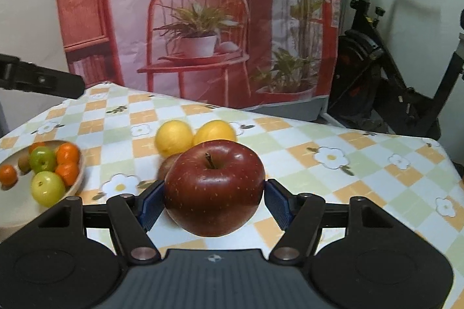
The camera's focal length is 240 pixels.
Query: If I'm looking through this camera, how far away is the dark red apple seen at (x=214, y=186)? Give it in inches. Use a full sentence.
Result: In this image, the depth of the dark red apple seen at (x=214, y=186) is roughly 4.5 in.
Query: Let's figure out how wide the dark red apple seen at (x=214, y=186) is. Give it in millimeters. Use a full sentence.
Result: In reality, the dark red apple seen at (x=214, y=186) is 52 mm wide.
